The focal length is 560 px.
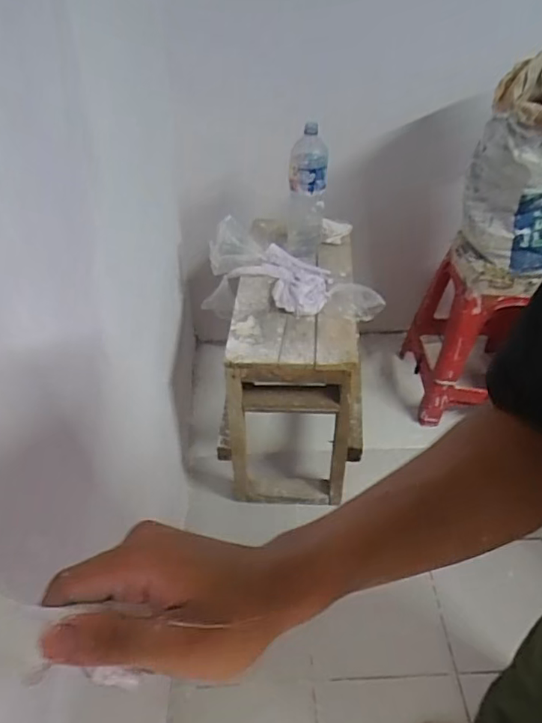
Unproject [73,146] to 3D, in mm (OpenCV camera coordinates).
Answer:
(-357, -389, 1010)

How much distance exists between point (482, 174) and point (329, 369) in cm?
58.5

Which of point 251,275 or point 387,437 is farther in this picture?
point 387,437

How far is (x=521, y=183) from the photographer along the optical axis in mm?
1257

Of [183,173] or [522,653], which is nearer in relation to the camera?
[522,653]

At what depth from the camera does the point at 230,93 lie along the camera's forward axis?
0.893 m

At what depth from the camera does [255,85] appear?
2.950ft

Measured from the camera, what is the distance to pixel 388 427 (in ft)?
5.322

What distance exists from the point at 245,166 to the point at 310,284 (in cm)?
28.9

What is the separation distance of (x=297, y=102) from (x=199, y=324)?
71.2cm

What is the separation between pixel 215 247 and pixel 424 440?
0.816 metres

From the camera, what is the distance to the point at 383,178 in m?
1.389

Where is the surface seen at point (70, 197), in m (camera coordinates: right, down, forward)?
(-0.428, -0.351, 1.193)

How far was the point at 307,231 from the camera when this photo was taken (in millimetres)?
1428

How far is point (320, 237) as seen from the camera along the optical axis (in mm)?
1425

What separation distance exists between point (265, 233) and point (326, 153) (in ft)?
0.863

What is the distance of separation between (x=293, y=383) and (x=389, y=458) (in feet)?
1.800

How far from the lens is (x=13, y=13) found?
0.669m

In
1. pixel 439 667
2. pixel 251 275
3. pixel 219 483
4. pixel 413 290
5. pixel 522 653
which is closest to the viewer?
pixel 522 653

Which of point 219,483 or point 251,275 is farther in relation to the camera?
point 219,483

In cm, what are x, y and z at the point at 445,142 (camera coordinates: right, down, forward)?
(45.6, -57.4, 146.5)

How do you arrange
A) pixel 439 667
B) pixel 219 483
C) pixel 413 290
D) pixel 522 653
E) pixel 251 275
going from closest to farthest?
pixel 522 653 < pixel 439 667 < pixel 251 275 < pixel 219 483 < pixel 413 290

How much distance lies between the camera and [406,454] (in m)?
1.588
